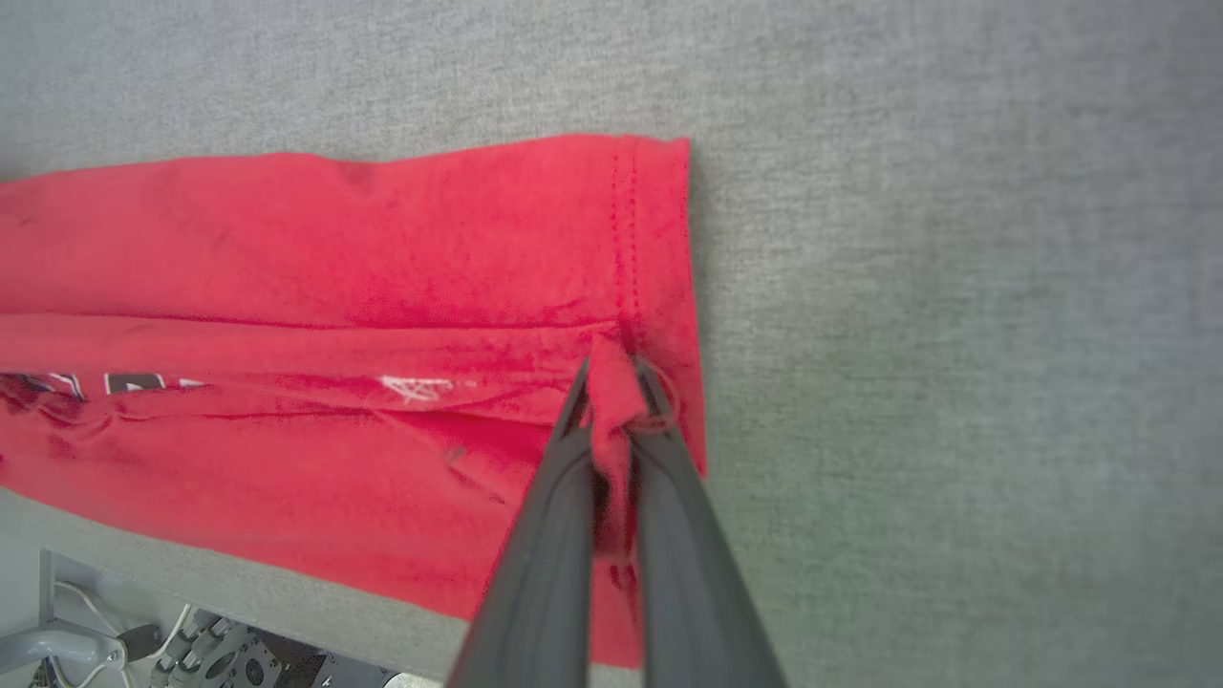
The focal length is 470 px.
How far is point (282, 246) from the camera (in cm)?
14.4
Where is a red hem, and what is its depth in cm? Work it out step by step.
Position in the image: (660, 239)
Endpoints: (635, 309), (695, 306)
Apparent size = sqrt((695 - 635)^2 + (309 - 306)^2) = 60 px
Physical size: about 1.4 cm
Distance = focal length * physical size / apparent size = 470 * 1.4 / 60 = 11.0 cm
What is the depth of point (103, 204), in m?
0.17
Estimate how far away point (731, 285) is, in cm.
10.9
